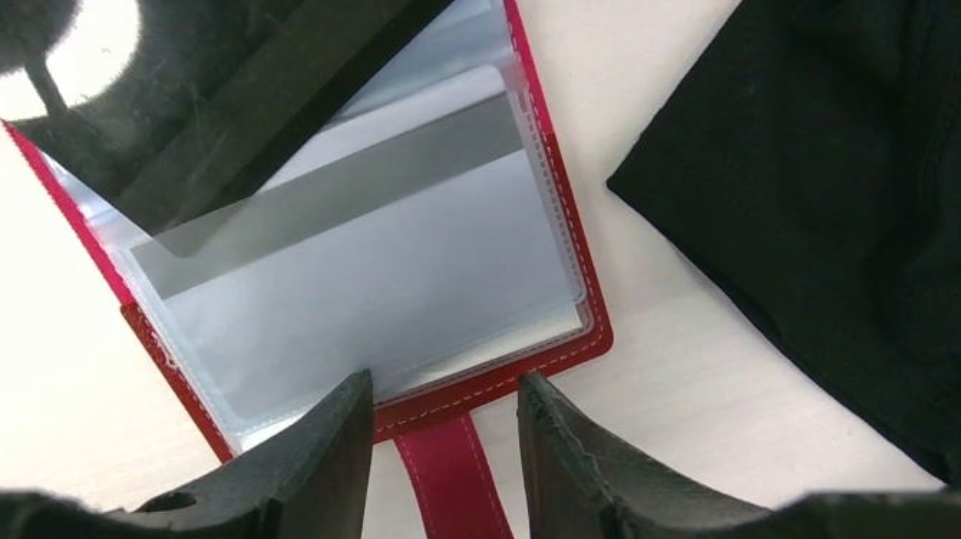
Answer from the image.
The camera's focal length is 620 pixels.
In the image, the sideways direction toward the black cloth at (839,168) for the gripper is right.
If the black cloth at (839,168) were picked up and set down at the red card holder at (485,340), it would have traveled across the image to the left.
In this shot, the vertical image direction of the red card holder at (485,340) with respect to the black cloth at (839,168) is down.
